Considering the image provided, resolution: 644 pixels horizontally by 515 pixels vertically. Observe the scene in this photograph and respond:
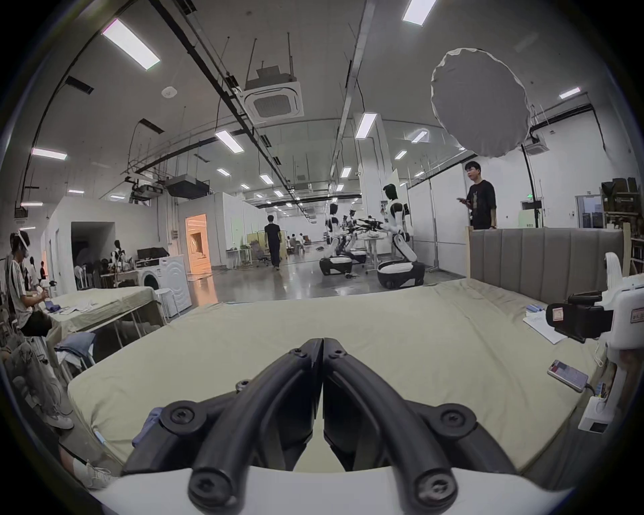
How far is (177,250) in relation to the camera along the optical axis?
6515mm

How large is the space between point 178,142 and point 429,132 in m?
10.127

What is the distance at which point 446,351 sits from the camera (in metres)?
0.458

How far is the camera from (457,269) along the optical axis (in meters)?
2.654

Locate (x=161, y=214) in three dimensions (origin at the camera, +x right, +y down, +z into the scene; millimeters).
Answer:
(-6466, -1760, 5780)

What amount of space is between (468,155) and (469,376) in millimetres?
9562

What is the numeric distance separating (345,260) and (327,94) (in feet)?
16.544

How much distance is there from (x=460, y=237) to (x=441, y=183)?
1.030 m

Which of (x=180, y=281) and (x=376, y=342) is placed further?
(x=180, y=281)

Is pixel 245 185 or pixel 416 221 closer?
pixel 416 221

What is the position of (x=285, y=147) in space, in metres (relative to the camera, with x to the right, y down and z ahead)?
(-1.591, -4.813, 7.241)

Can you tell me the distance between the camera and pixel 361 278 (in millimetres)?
3636

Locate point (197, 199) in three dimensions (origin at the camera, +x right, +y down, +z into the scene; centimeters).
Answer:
(-524.6, -245.0, 665.3)

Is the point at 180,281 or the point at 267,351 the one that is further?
the point at 180,281

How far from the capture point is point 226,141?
362.7cm

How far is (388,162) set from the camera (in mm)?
5907

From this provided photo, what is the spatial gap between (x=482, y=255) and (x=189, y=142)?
8043mm

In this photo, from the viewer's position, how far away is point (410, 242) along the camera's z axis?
443.8 centimetres

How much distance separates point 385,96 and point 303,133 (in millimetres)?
3427

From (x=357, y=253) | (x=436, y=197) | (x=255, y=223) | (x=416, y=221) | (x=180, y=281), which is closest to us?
(x=180, y=281)

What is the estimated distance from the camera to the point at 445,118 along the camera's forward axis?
1025 millimetres

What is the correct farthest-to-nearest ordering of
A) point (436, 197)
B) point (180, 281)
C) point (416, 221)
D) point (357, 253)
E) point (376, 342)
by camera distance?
point (357, 253) > point (416, 221) > point (436, 197) > point (180, 281) > point (376, 342)

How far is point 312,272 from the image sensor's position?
4.974 metres
